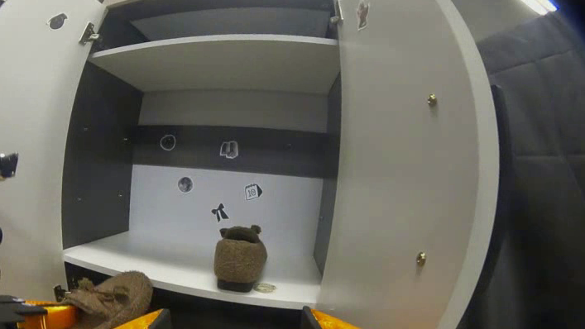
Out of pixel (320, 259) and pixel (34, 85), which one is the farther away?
pixel (320, 259)
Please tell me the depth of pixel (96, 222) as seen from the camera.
44.4 cm
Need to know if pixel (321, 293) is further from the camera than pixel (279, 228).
no
